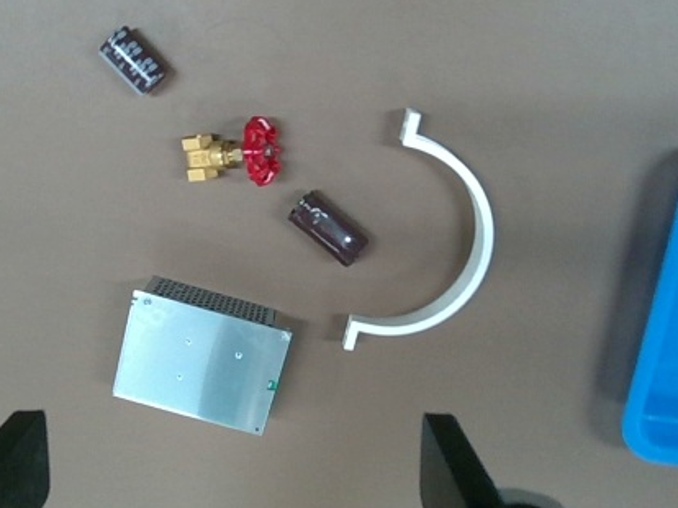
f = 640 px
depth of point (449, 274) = 53.6 centimeters.
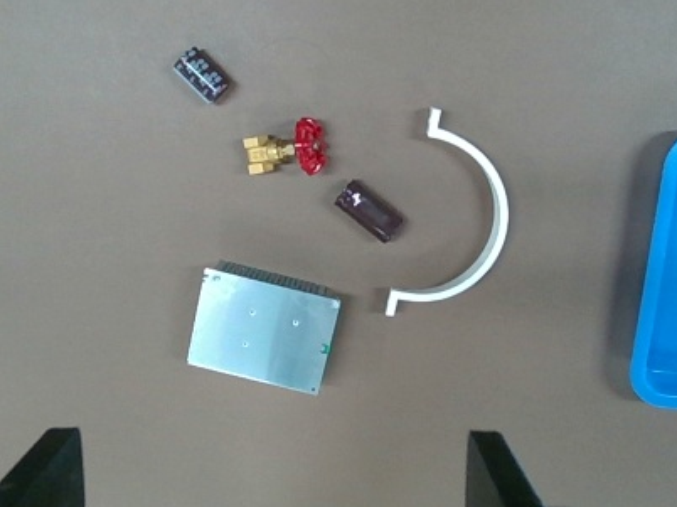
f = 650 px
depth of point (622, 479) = 68.1 centimeters.
